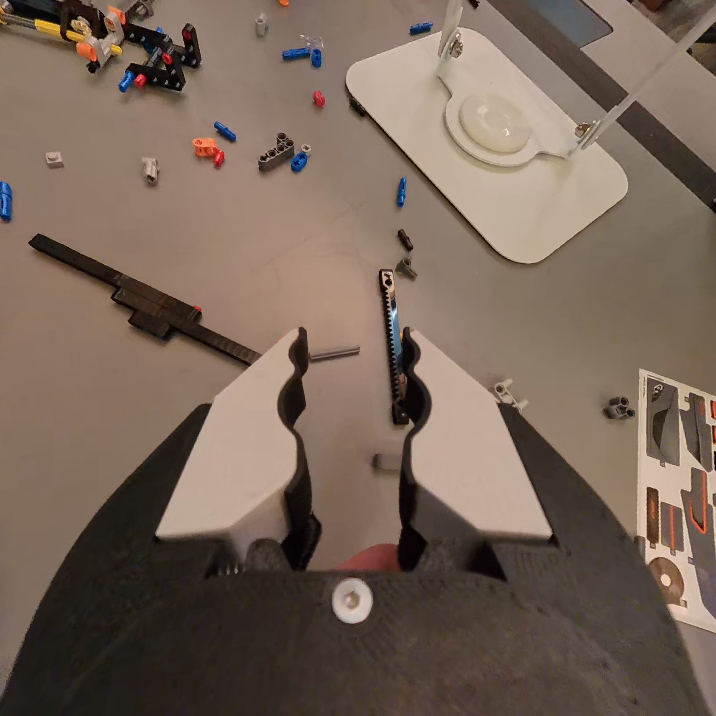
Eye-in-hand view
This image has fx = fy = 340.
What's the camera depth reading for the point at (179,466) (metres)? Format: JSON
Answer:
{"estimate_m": 0.073}
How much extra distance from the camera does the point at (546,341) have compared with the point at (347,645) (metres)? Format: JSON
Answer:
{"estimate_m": 0.196}
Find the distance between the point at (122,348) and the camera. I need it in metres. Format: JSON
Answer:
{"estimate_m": 0.191}
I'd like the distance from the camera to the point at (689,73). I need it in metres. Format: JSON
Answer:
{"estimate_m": 0.385}
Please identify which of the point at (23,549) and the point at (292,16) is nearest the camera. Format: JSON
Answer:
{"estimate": "point at (23,549)"}
